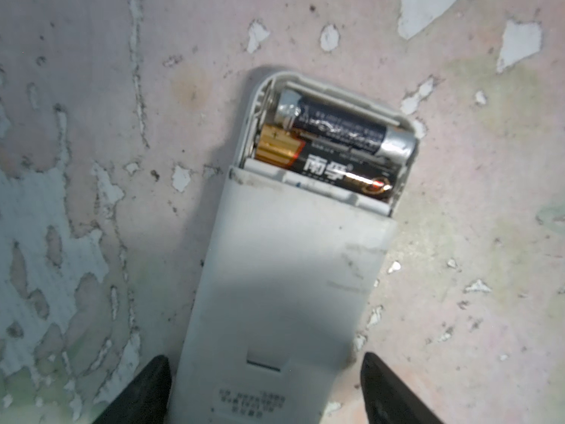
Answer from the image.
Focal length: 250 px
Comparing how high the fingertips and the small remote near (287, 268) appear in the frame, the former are lower.
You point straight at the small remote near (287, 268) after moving 0.01 meters right and 0.04 meters up.
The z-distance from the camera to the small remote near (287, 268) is 0.08 meters.
